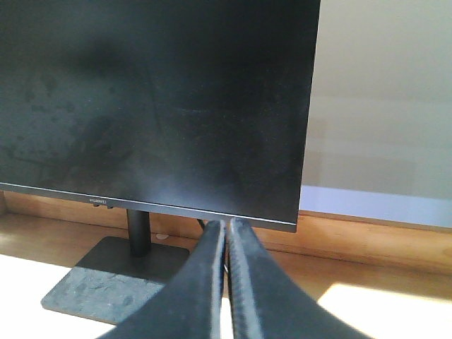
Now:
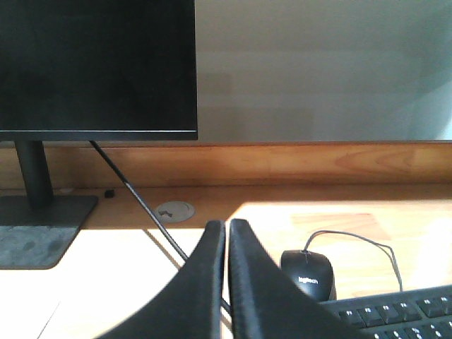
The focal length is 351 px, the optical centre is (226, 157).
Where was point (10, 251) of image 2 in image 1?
[112, 304]
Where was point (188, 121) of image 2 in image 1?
[289, 213]
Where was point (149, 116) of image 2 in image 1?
[250, 202]
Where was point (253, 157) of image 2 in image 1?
[349, 233]
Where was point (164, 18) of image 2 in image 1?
[278, 117]
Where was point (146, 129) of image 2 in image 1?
[246, 213]
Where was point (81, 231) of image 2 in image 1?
hidden
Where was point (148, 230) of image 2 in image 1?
hidden
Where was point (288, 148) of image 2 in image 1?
[389, 230]
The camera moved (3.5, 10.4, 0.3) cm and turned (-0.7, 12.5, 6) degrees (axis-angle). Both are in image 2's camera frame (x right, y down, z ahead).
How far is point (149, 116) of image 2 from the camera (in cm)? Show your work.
Same point in image 1: (250, 202)
Lens distortion: small
Corrected for the turn = (250, 202) rotated by (0.7, -12.5, -6) degrees = (178, 199)
Parallax in y = 199 - 116 = 83 px
Pixels from centre = 199 - 157 = 42 px
Depth = (focal length * move down - pixels from centre * move ahead) / parallax = (351 * 10.4 - 42 * 0.3) / 83 = (3650.4 - 12.6) / 83 = 3637.8 / 83 = 43.8 cm
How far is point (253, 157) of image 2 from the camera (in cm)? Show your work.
Same point in image 1: (349, 233)
Lens distortion: small
Corrected for the turn = (349, 233) rotated by (0.7, -12.5, -6) degrees = (274, 216)
Parallax in y = 216 - 157 = 59 px
Pixels from centre = 216 - 157 = 59 px
Depth = (focal length * move down - pixels from centre * move ahead) / parallax = (351 * 10.4 - 59 * 0.3) / 59 = (3650.4 - 17.7) / 59 = 3632.7 / 59 = 61.6 cm
